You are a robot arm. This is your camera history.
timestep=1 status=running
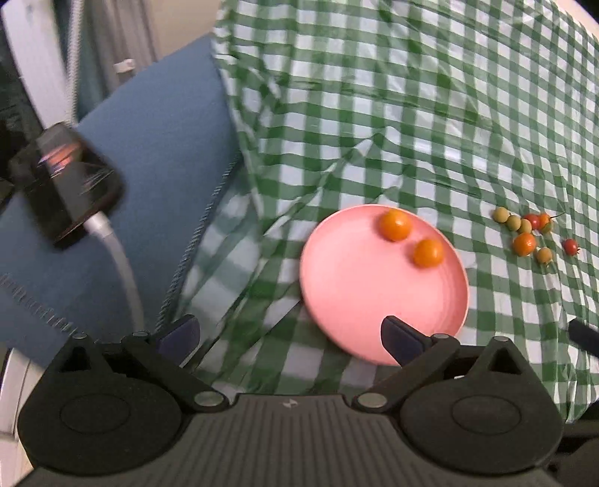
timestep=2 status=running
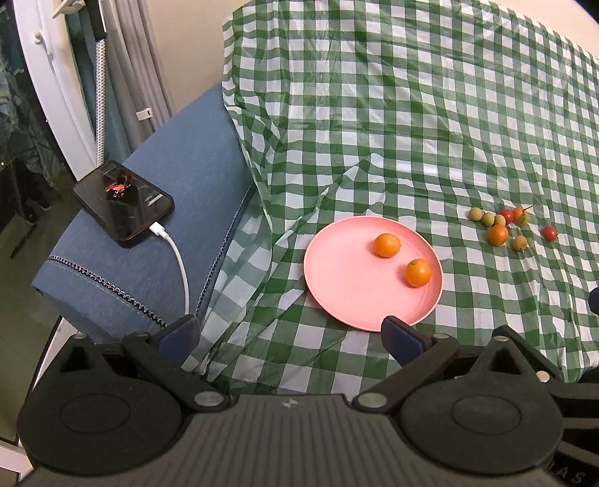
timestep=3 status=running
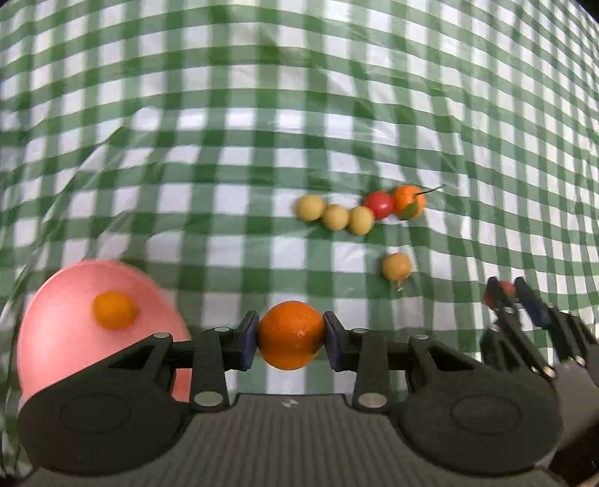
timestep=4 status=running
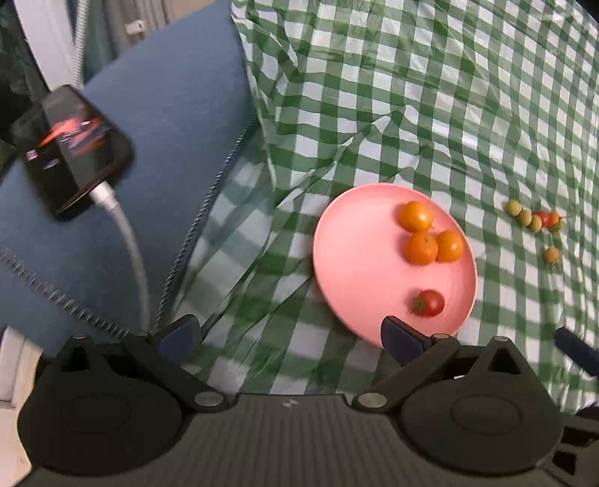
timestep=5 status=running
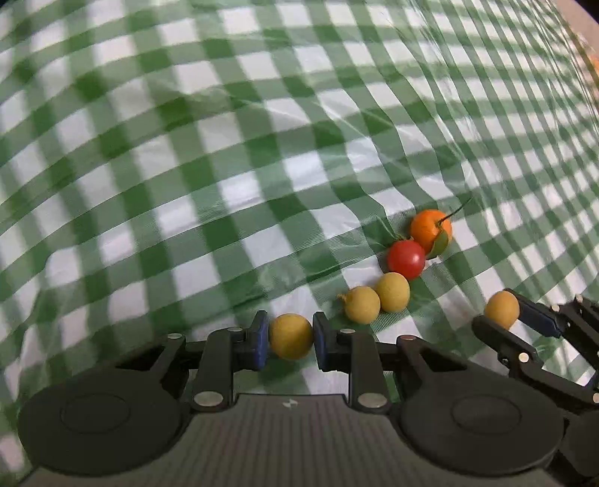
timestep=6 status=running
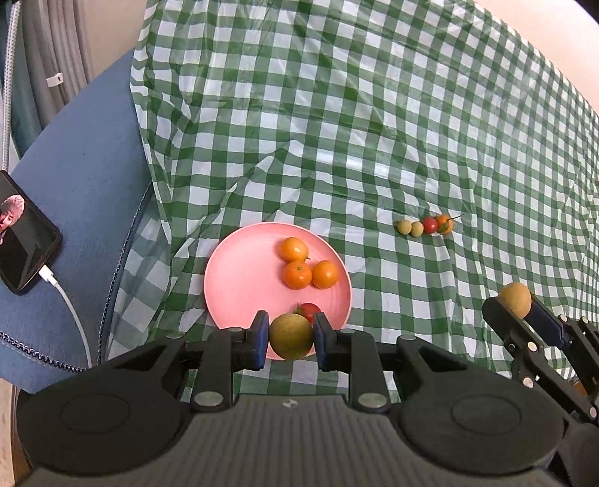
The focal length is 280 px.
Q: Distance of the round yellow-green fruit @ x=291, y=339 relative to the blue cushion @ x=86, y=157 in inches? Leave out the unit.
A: 12.4
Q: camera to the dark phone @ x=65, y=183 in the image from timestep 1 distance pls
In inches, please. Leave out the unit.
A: 6.3
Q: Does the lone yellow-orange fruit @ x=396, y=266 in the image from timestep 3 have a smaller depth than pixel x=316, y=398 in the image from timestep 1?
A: no
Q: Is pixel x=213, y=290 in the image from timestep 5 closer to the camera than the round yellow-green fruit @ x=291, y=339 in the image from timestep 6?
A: no
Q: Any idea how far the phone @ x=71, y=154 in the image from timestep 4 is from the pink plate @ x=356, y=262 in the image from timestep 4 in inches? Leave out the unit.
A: 11.1
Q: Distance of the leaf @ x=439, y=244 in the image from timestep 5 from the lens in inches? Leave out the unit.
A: 8.1
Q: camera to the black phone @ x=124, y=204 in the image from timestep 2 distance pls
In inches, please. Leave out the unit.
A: 10.4
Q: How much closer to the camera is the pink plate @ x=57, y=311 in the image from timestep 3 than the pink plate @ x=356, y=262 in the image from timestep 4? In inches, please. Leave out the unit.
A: 4.2
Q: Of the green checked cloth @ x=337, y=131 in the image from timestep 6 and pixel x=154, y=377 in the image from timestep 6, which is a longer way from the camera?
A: green checked cloth @ x=337, y=131 in the image from timestep 6
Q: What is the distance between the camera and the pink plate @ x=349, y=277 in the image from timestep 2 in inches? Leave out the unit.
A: 15.0
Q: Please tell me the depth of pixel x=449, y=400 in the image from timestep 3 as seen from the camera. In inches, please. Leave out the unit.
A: 2.1
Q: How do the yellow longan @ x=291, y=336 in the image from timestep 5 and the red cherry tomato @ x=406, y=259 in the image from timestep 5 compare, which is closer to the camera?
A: yellow longan
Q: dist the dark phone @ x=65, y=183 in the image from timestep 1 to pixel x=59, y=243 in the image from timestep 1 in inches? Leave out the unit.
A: 2.1
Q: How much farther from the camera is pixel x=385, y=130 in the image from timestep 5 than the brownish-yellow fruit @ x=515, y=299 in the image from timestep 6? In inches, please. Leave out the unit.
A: 4.7
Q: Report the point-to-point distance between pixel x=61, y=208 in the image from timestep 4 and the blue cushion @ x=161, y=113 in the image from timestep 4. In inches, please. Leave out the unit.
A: 4.7
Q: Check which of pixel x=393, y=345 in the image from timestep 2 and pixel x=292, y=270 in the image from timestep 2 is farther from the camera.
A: pixel x=292, y=270 in the image from timestep 2
